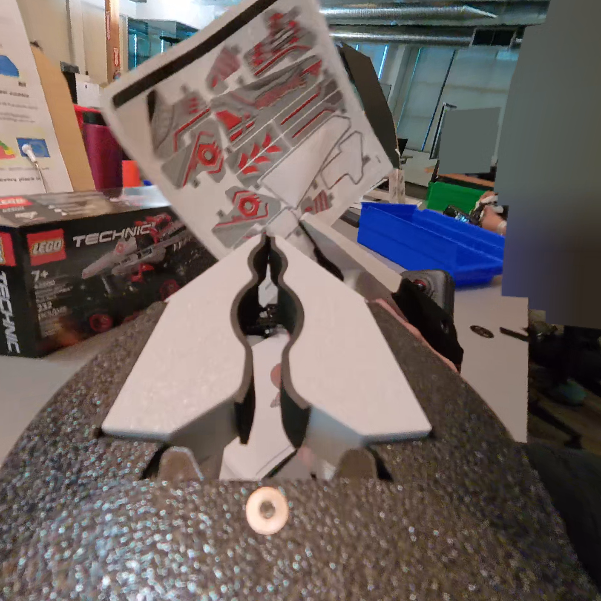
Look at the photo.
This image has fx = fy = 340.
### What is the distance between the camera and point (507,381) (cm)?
47.2 cm from the camera.

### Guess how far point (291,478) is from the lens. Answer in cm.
About 28.4 cm from the camera.

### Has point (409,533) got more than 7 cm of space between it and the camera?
no

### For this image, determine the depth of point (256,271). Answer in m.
It's about 0.117 m away.

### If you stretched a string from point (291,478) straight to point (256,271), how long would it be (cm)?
About 22.4 cm apart.

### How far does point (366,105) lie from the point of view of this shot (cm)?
Roughly 114.9 cm from the viewpoint.

